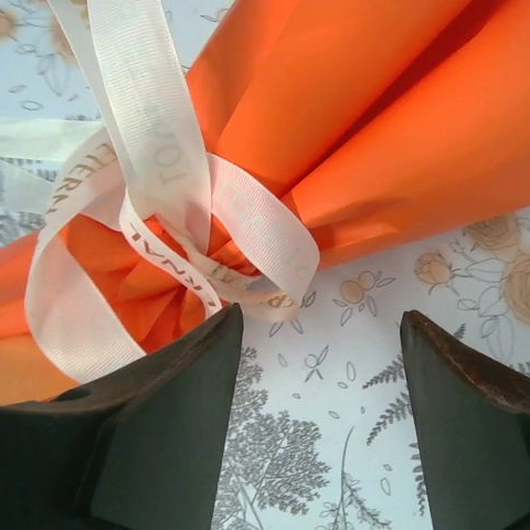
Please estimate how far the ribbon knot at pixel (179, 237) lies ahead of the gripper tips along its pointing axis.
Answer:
The ribbon knot at pixel (179, 237) is 2.7cm ahead.
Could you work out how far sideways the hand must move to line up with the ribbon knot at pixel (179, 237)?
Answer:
That's 5.2cm left.
